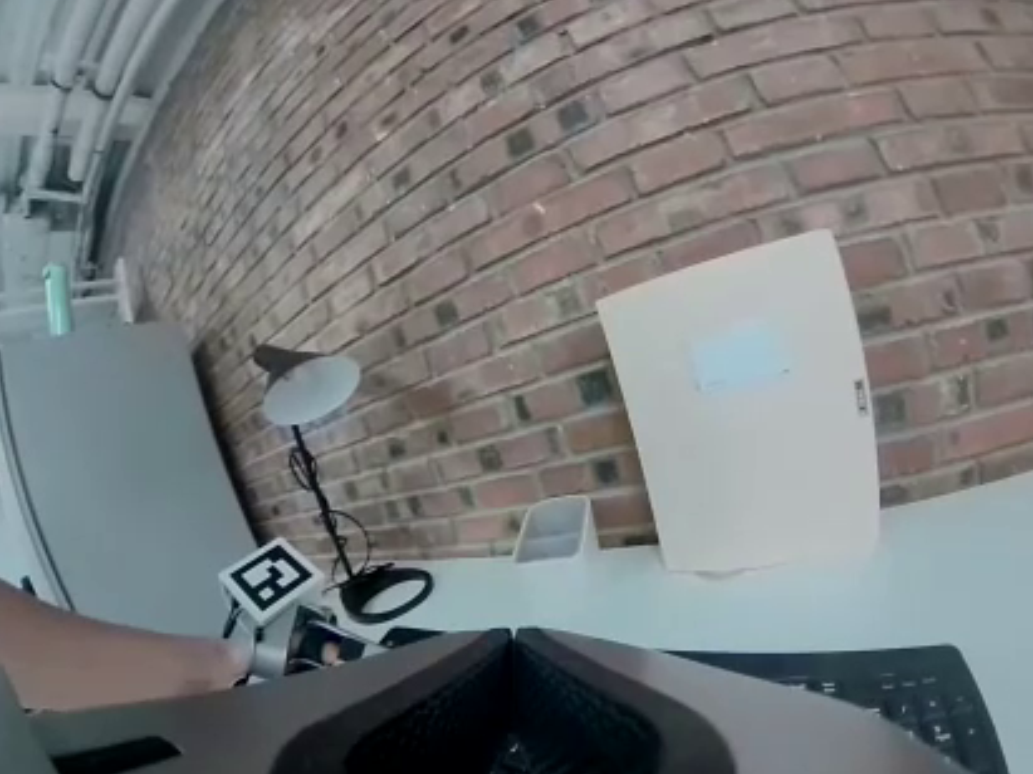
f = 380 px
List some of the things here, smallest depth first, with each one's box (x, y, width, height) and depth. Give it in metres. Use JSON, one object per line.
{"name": "blue sticky note", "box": [691, 322, 103, 73], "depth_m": 0.326}
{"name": "beige file folder", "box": [598, 231, 282, 342], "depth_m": 0.334}
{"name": "black desk lamp", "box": [254, 344, 178, 279], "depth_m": 0.464}
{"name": "white plastic container", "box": [513, 495, 85, 68], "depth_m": 0.538}

